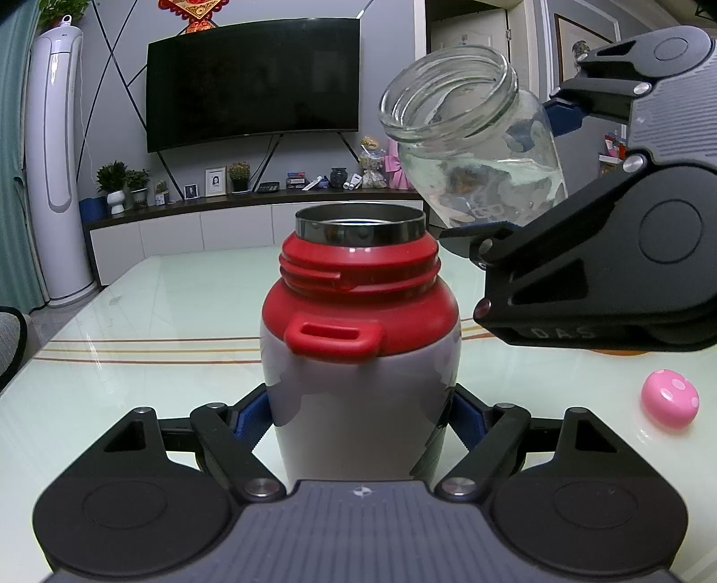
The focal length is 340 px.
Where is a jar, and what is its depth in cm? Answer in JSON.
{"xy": [359, 332], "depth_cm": 8.4}
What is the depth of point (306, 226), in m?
0.084
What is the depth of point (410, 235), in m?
0.086
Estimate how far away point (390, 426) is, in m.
0.095
